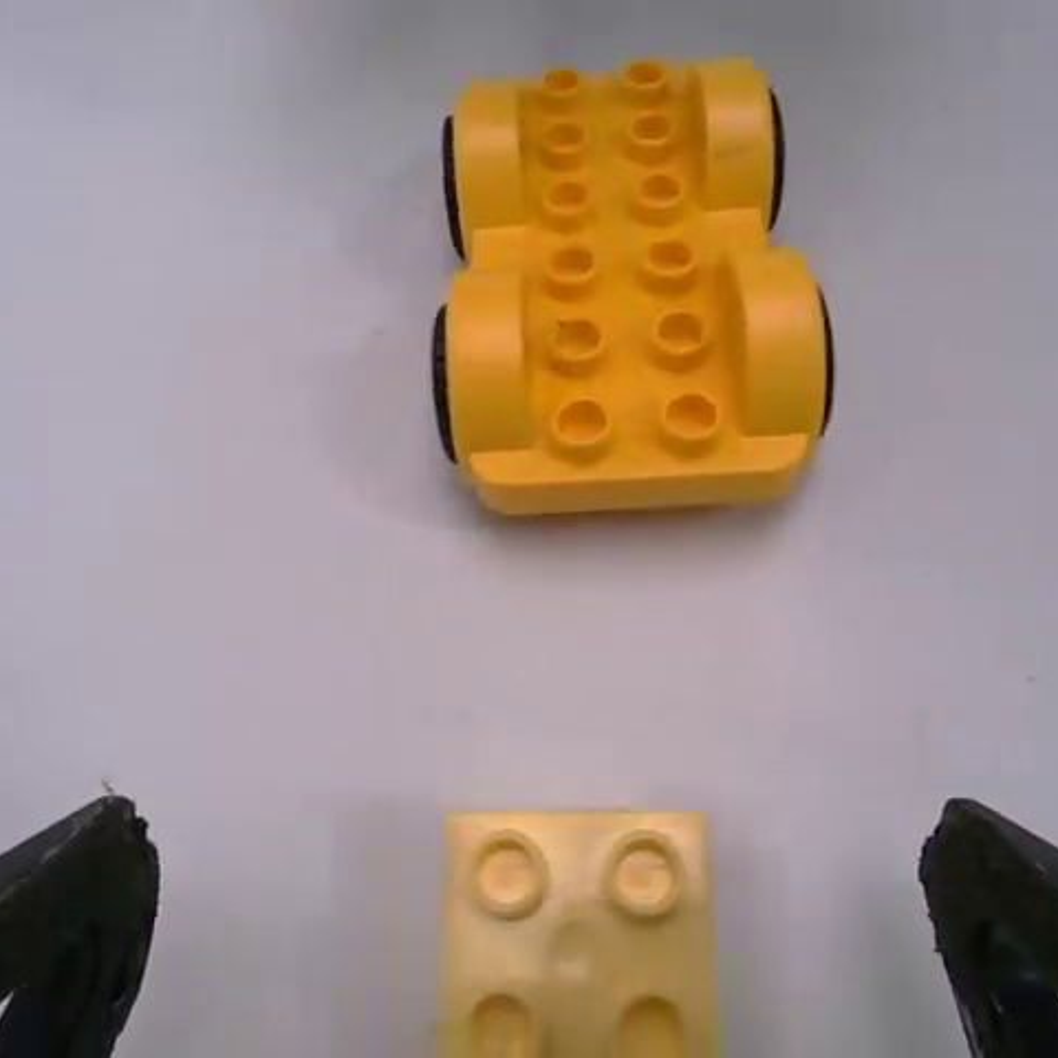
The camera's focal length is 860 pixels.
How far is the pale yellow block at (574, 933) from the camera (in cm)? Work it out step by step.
Physical size: about 3.1 cm
Edge pixels: (444, 933), (715, 933)
Size in pixels = 715 - 444 = 271 px
Depth = focal length * physical size / size in pixels = 860 * 3.1 / 271 = 9.8 cm
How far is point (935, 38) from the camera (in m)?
0.198
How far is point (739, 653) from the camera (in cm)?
13.3
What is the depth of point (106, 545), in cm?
15.0
